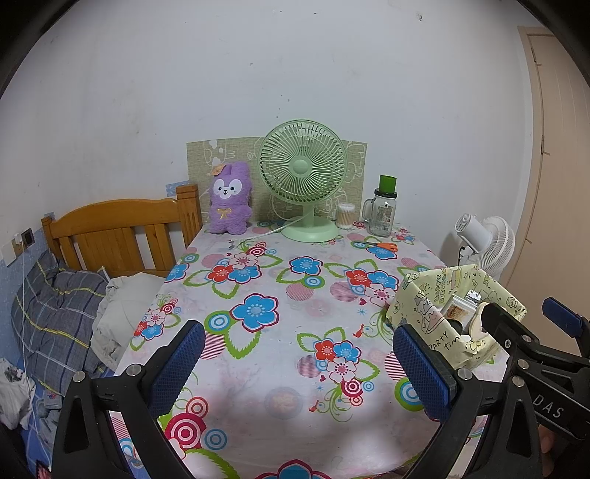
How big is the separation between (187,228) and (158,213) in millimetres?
122

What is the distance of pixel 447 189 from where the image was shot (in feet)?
2.47

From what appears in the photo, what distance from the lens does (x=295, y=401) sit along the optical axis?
235mm

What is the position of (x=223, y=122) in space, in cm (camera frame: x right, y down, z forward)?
(-23.2, -42.3, 59.3)

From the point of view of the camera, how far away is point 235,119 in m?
0.59

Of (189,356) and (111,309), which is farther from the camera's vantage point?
(111,309)

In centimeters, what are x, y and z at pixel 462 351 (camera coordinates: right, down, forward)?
(18.2, 10.4, 18.6)

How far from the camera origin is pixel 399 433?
18.6 centimetres

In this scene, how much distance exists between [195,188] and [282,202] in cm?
29.5

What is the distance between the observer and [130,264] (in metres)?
0.75

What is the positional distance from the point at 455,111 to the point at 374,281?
0.79 meters

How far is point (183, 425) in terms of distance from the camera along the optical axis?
18.7cm

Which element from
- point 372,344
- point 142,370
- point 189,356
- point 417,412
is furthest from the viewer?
point 372,344

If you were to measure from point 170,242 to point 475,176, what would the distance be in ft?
4.26

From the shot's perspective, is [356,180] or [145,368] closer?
[145,368]

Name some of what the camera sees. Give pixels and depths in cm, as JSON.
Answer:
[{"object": "cotton-swab jar", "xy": [346, 216], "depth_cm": 70.1}, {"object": "wooden bed", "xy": [110, 228], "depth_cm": 66.5}, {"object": "green desk fan", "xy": [302, 177], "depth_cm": 49.9}, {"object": "purple plush toy", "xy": [231, 203], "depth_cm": 62.3}]

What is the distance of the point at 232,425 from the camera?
20.0 cm

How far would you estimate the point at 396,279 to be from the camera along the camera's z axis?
1.547 feet
